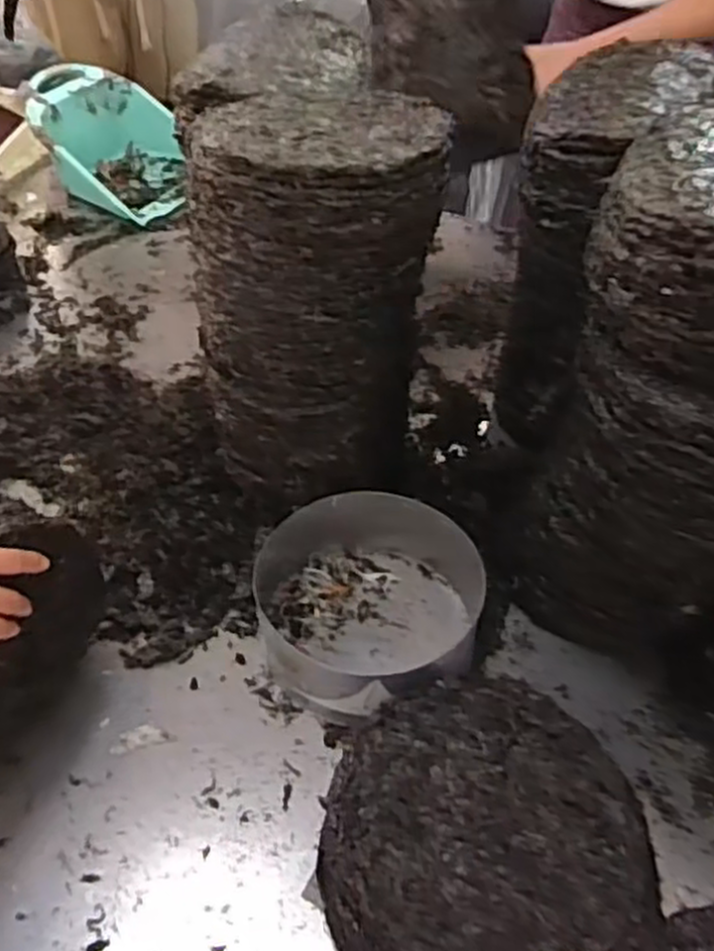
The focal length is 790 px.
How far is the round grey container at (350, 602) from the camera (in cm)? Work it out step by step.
Endpoints: (359, 490), (359, 722)
Actual size ≈ 21.6 cm
Size in the image = 722 − 490 = 232 px
Distance = focal length × actual size / size in the image = 790 × 21.6 / 232 = 73.6 cm
